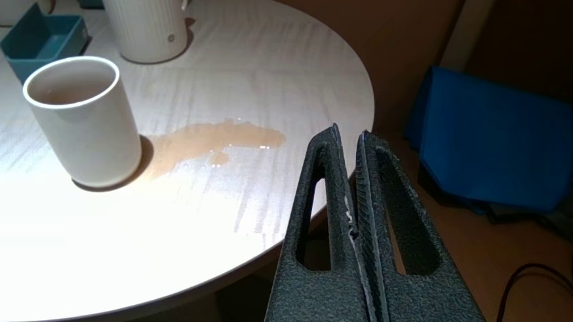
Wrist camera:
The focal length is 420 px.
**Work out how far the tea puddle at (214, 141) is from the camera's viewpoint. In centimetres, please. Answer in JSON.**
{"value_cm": 46}

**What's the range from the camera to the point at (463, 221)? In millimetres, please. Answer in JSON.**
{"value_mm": 746}

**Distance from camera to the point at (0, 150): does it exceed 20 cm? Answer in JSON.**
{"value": true}

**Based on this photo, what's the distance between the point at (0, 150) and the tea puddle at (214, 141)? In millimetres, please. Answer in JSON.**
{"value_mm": 216}

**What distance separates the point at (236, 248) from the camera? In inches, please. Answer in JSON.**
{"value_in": 14}

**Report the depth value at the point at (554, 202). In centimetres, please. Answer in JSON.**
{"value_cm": 72}

